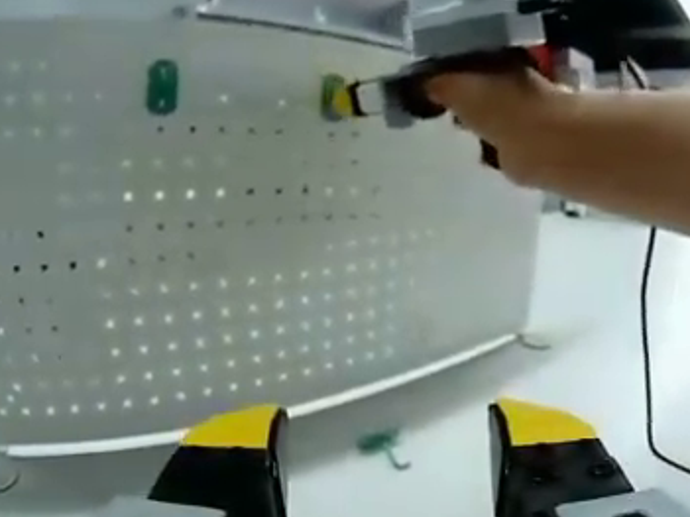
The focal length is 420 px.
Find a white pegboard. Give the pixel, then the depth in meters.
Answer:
[219, 242], 0.341 meters

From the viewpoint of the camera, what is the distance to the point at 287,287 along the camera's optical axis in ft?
1.259

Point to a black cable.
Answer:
[647,360]

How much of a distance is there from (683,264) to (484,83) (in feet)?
3.904

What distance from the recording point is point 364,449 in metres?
0.364

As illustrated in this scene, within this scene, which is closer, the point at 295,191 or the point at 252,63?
the point at 252,63

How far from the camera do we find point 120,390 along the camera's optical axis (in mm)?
321

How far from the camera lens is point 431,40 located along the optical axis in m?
0.216

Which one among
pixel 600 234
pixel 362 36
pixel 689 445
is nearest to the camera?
pixel 689 445

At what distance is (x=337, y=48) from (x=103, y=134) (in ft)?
0.722

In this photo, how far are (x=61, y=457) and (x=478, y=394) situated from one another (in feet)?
1.474

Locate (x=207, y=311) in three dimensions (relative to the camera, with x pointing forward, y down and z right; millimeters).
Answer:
(349, 48, -120)

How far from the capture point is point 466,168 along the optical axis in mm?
466

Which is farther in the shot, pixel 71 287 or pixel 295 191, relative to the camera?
pixel 295 191

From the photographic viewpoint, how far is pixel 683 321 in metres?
0.573

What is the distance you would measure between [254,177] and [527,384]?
38.9cm

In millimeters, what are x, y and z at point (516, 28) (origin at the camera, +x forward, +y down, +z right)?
(195, -128, 95)

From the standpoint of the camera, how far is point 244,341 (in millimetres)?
374

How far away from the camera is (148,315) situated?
323mm

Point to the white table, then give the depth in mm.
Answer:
[590, 341], 558 mm
